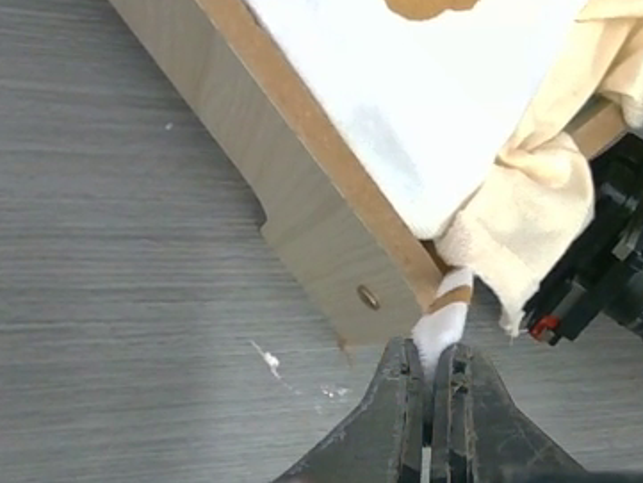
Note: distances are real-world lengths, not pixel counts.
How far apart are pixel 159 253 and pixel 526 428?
1.034 ft

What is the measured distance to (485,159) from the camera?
0.837 feet

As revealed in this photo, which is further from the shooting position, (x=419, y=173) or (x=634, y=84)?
(x=634, y=84)

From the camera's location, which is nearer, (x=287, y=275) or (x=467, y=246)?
(x=467, y=246)

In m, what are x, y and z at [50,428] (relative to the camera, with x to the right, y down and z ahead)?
(-0.121, 0.085, 0.372)

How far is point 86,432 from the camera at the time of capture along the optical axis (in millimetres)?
375

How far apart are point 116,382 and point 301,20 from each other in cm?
20.8

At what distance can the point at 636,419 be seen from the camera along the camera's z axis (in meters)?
0.43

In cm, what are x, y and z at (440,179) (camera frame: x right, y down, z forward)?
(4.0, -2.0, 25.1)

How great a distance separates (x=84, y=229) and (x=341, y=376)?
0.14 m

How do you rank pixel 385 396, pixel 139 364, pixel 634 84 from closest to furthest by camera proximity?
pixel 385 396 → pixel 634 84 → pixel 139 364

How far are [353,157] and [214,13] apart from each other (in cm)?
6.3

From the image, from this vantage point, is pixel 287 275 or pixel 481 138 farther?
pixel 287 275

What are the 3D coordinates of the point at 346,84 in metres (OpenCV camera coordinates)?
(0.009, -0.050, 0.250)

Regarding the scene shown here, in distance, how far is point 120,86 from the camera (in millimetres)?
400

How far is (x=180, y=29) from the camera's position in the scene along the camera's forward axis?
292mm

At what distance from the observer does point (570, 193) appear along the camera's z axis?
0.28 metres

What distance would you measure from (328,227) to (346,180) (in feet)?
0.12

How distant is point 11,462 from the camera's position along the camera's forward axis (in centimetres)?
36.7

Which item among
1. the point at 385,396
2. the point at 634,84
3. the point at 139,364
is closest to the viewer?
the point at 385,396

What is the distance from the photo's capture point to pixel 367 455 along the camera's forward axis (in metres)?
0.09

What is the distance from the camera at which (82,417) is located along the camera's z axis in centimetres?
37.5
